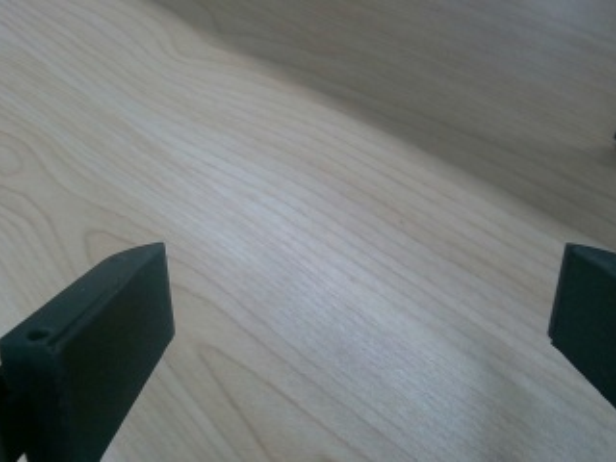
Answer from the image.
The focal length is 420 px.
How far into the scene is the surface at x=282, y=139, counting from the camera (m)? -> 0.173 meters.
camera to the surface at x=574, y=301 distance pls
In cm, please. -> 8.3 centimeters.
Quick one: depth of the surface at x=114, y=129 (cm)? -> 18.8 centimeters.
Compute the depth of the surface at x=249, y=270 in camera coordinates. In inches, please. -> 5.6 inches.
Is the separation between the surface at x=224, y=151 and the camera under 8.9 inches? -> Yes.
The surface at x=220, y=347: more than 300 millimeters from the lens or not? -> No.
